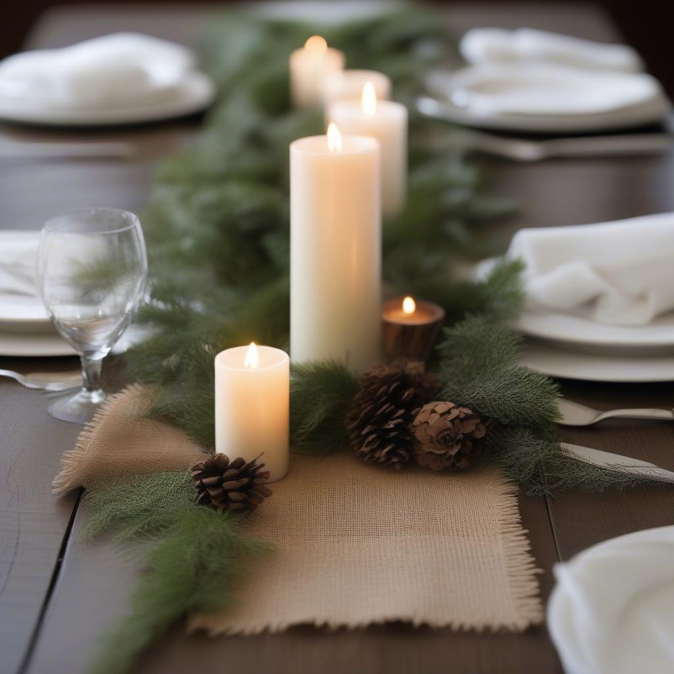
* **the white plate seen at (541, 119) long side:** 30.0 cm.
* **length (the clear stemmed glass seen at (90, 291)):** 15.8 cm.
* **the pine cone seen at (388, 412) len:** 7.7 cm.
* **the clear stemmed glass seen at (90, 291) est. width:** 7.6 cm.
